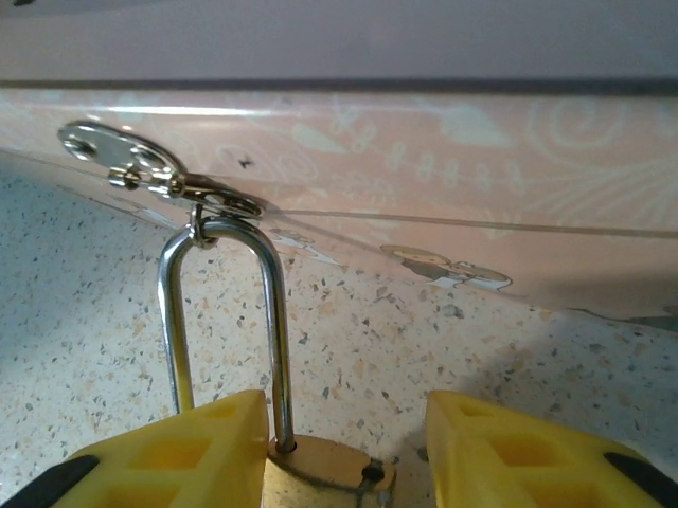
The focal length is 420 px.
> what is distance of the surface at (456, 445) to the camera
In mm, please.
71mm.
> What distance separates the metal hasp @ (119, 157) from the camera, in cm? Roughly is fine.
6cm.
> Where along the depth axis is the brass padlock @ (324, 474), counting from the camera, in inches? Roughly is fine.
3in.
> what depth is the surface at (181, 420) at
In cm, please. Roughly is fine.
8cm.
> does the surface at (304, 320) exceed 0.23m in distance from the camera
Nope.
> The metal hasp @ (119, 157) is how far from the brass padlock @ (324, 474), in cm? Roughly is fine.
7cm.
